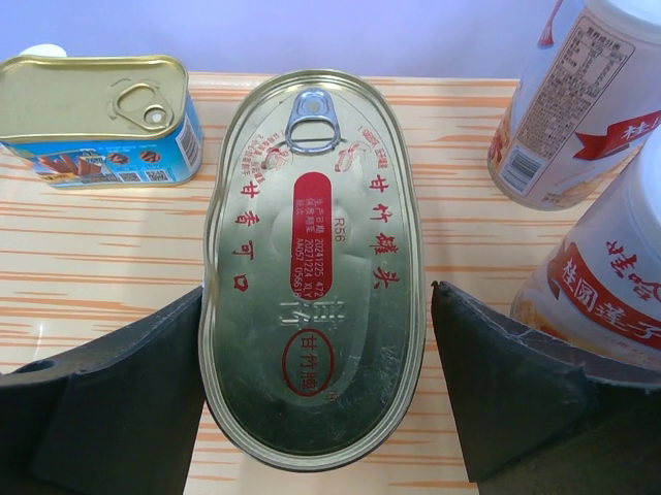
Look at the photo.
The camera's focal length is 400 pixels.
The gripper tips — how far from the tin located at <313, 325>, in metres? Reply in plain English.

Distance from the claw tips to the tin located at <313, 325> is estimated at 0.043 metres.

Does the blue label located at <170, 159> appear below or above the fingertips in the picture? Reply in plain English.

The blue label located at <170, 159> appears above the fingertips in the picture.

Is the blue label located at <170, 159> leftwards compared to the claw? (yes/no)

Yes.

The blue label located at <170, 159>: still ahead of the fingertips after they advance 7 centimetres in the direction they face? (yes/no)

Yes.

